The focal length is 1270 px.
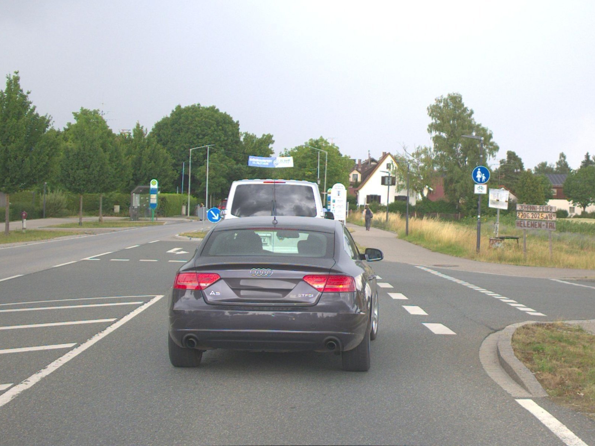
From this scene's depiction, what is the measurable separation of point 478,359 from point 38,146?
4837 cm

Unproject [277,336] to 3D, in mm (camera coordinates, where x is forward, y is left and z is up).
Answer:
(10371, 164, -916)

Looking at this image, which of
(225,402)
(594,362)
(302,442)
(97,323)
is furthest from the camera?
(97,323)

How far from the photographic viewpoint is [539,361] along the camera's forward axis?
477 inches

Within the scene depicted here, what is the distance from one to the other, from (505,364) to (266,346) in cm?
308

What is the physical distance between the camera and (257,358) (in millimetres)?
10911

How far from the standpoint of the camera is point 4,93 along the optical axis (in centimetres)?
5934

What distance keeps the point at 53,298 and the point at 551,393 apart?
11028mm

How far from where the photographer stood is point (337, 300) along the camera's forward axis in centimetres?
1050

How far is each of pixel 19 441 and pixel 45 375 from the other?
2988 mm

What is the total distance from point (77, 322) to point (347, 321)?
6361 millimetres

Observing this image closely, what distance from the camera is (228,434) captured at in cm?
845

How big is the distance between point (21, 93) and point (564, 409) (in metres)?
52.5

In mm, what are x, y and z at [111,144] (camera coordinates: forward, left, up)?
(78580, 11500, 4787)

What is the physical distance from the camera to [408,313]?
60.4ft

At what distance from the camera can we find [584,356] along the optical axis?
41.8 ft

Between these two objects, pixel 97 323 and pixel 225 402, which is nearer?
pixel 225 402

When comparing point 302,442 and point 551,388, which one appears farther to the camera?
point 551,388

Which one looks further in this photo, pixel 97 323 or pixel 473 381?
pixel 97 323

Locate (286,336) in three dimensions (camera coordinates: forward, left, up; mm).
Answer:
(10374, 92, -916)

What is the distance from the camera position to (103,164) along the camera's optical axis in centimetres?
7779

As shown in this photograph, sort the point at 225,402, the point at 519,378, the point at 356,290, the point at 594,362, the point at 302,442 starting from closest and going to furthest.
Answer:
1. the point at 302,442
2. the point at 225,402
3. the point at 356,290
4. the point at 519,378
5. the point at 594,362

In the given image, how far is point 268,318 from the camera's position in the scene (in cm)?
1039
